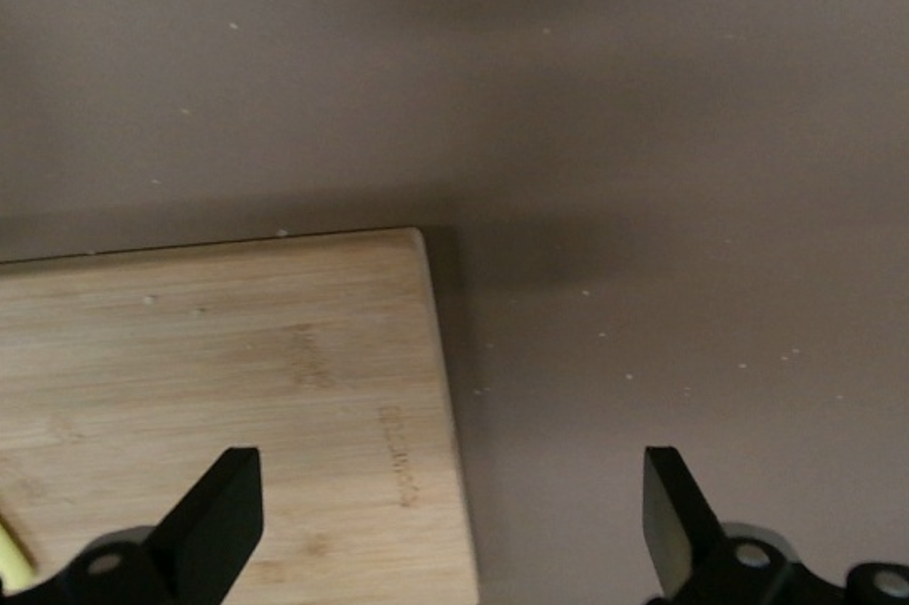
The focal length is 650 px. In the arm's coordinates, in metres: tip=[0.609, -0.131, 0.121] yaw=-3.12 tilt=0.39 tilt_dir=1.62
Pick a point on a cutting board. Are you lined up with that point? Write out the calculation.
Cutting board: at (112, 371)
Going straight down, the gripper lands at: (464, 224)
Gap right in the image ~ -0.159 m
Gap up in the image ~ -0.060 m
Image right, in the arm's axes = (cos(yaw), sin(yaw)) = (cos(-3.12), sin(-3.12)) = (-1.000, -0.022)
Image up, in the arm's axes = (-sin(yaw), cos(yaw)) = (0.022, -1.000)
Move = gap right * image right + gap up * image up = -0.159 * (-1.000, -0.022) + (-0.060) * (0.022, -1.000) = (0.158, 0.063) m
Goal = tip + move = (0.609, -0.131) + (0.158, 0.063) = (0.767, -0.068) m
Length of the move = sqrt(0.158**2 + 0.063**2) = 0.170 m
Lined up (within 0.02 m)? 0.170 >= 0.02, so no
